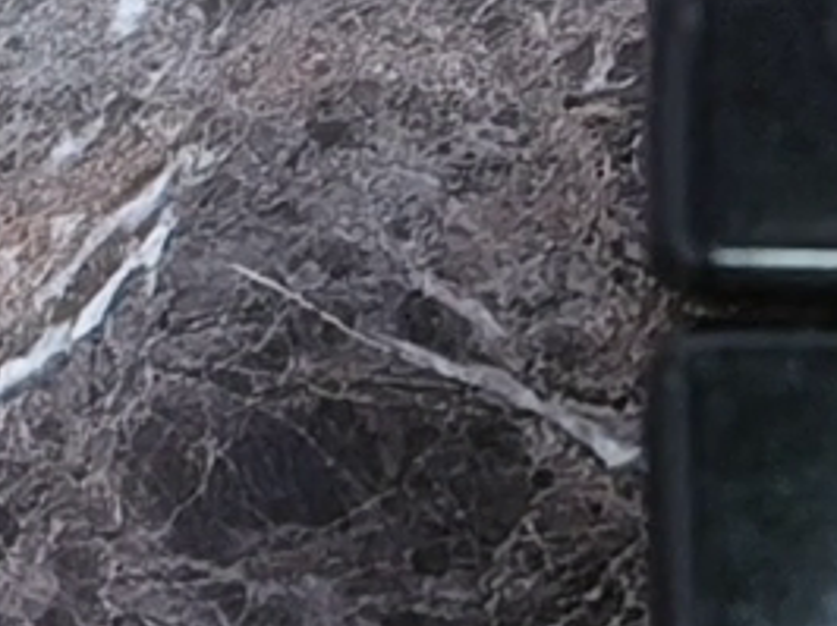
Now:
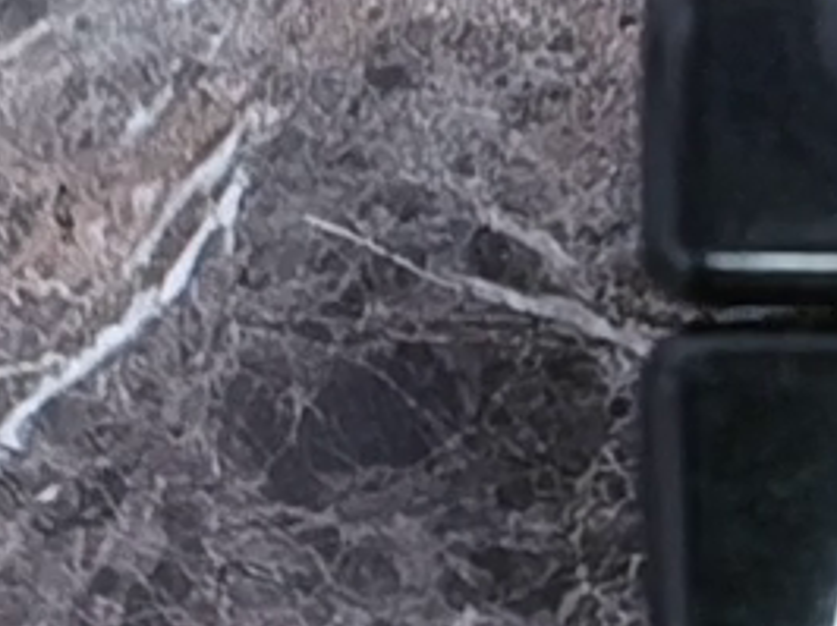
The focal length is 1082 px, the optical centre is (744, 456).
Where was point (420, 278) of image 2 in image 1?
[347, 336]
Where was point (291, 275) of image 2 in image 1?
[213, 322]
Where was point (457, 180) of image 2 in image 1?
[392, 242]
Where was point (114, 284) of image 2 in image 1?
[24, 315]
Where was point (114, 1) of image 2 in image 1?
[52, 24]
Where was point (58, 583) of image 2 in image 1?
out of view
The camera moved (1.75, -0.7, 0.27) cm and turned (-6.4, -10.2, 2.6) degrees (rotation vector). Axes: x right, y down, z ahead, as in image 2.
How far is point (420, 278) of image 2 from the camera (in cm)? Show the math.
Same point in image 1: (347, 336)
Lens distortion: too large to triangulate
Estimated depth ≈ 16.8 cm
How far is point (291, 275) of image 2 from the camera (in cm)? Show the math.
Same point in image 1: (213, 322)
Lens distortion: too large to triangulate
Estimated depth ≈ 17.0 cm
